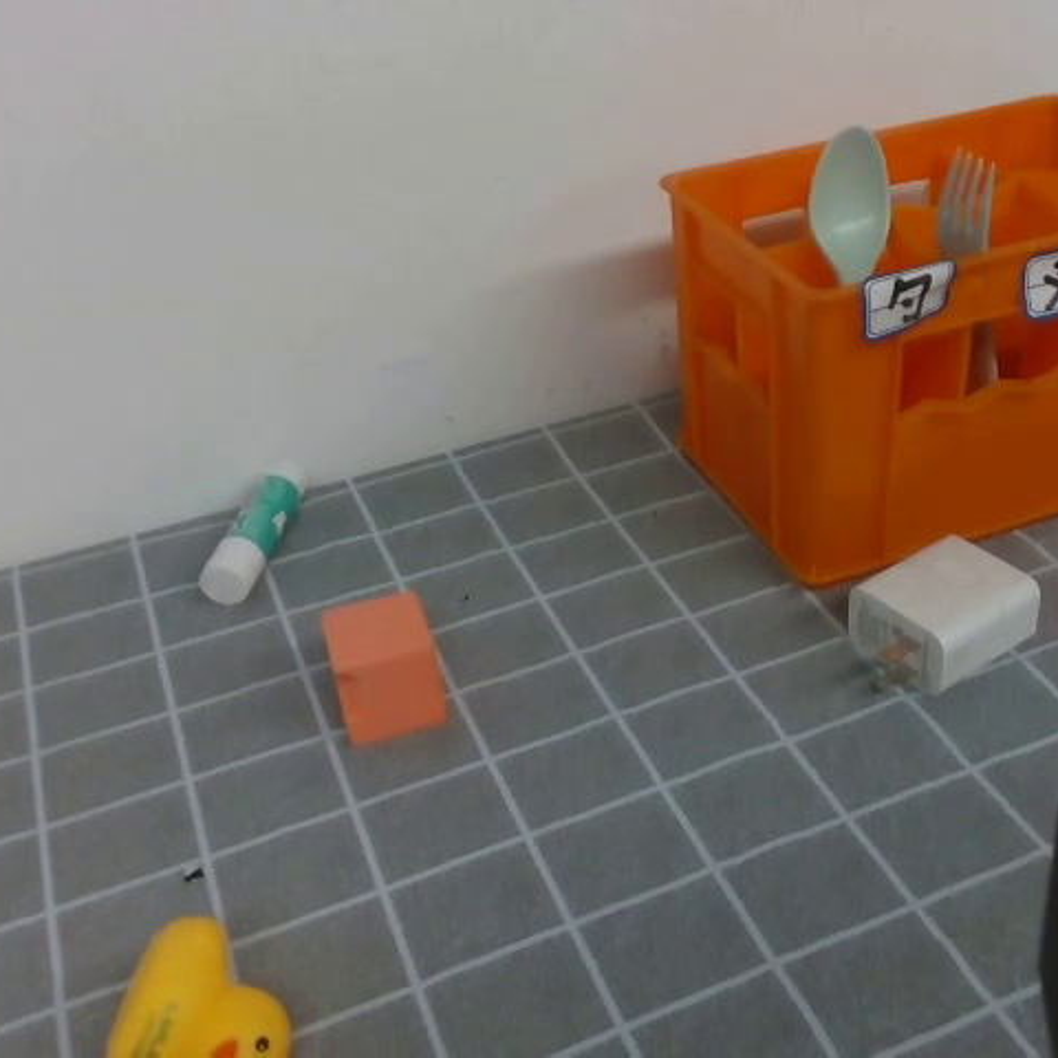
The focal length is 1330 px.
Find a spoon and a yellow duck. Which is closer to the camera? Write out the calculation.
Spoon: pixel (847, 210), depth ~ 53.7 cm
Yellow duck: pixel (181, 1012), depth ~ 35.4 cm
Comparison: 35.4 < 53.7
Closer to the camera: yellow duck
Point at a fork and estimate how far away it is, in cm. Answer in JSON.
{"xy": [964, 203], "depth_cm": 55.7}
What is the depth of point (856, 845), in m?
0.433
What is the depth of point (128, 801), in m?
0.470
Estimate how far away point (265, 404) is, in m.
0.601
